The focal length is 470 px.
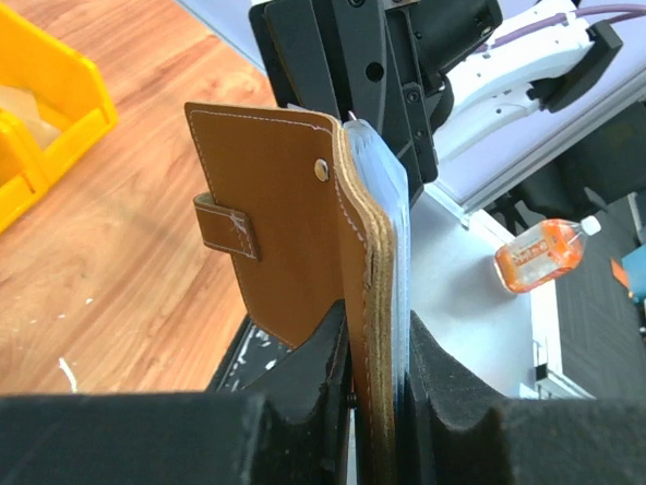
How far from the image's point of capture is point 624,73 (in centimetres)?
68.7

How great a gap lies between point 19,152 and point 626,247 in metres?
4.734

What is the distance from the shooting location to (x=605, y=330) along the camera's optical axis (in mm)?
2949

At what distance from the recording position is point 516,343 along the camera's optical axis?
82.4 cm

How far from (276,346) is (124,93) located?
365 mm

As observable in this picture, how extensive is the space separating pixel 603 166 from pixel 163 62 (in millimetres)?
2462

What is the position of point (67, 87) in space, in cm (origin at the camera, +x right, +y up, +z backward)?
(-26.3, 16.0, -52.8)

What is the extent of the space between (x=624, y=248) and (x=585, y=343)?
1832 millimetres

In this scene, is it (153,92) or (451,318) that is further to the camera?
(451,318)

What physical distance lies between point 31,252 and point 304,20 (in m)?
0.380

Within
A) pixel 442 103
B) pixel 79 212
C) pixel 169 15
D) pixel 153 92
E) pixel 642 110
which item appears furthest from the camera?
pixel 642 110

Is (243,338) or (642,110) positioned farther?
(642,110)

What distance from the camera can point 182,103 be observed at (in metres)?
0.663

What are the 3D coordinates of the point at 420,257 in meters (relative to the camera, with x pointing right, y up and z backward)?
(0.168, -0.025, -0.792)

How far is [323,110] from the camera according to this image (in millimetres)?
204

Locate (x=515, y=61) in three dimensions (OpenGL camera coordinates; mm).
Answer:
(164, 154, -385)

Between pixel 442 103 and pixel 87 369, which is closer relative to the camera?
pixel 442 103

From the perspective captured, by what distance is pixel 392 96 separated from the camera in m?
0.218

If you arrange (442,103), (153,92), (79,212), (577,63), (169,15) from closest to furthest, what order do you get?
(442,103) → (577,63) → (79,212) → (153,92) → (169,15)

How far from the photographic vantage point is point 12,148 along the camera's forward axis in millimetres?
433

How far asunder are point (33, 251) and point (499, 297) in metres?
0.731

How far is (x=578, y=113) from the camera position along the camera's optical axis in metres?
0.749

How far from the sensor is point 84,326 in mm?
457
